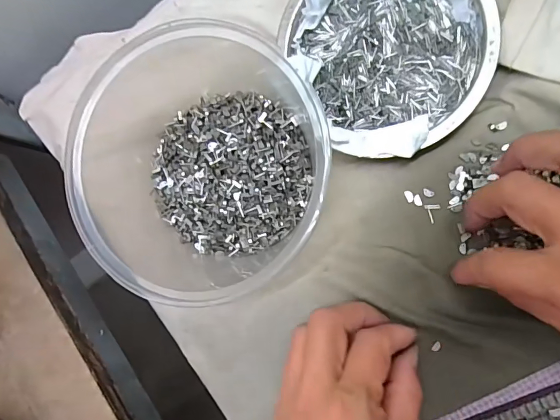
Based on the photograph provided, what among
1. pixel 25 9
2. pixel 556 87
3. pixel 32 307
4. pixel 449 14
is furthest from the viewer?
pixel 25 9

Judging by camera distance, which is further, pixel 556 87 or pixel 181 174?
pixel 181 174

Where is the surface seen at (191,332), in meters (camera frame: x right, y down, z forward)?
(-0.061, 0.085, 0.292)

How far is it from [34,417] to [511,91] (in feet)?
1.184

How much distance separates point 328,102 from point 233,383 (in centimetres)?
19.3

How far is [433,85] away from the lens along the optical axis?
0.812 feet

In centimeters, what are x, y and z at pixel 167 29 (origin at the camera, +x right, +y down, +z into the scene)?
(-5.7, -9.1, 21.6)

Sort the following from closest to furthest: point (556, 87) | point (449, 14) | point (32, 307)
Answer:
point (556, 87)
point (449, 14)
point (32, 307)

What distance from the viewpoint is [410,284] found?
24.8cm

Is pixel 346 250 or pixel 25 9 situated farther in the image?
pixel 25 9

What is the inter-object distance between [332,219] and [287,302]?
2.40 inches

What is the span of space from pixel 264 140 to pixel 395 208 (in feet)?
0.297

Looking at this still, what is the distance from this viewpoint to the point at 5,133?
0.343m

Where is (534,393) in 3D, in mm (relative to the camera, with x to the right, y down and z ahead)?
(147, 106, 234)

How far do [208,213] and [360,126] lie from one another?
10.9 cm

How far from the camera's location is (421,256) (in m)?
0.248

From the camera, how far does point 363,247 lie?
0.257 m

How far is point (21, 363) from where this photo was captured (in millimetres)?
286

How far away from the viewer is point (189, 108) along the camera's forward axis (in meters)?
0.273

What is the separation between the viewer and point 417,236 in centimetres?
24.9

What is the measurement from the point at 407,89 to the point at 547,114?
0.077m

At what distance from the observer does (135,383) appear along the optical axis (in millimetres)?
328
